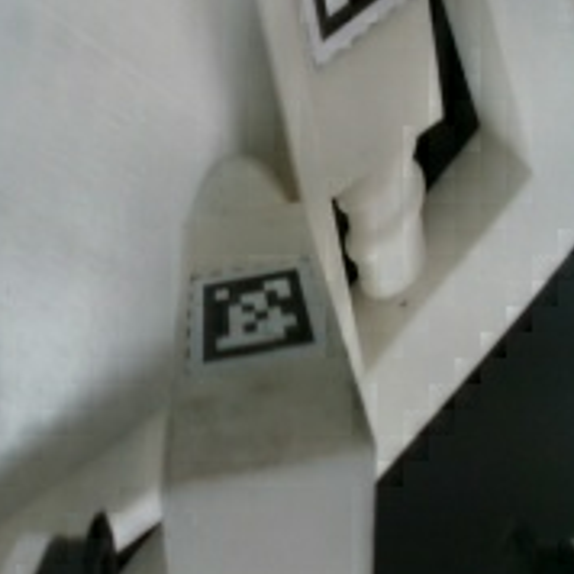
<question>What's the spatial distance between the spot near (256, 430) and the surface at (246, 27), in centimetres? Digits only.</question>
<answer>8.3</answer>
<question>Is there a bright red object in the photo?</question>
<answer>No, there isn't.</answer>
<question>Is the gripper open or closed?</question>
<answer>It isn't clear from this view whether the gripper is open or closed.</answer>
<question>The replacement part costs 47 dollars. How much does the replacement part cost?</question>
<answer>47 dollars</answer>
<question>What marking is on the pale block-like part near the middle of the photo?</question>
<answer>It has a square black-and-white coded marker on it.</answer>
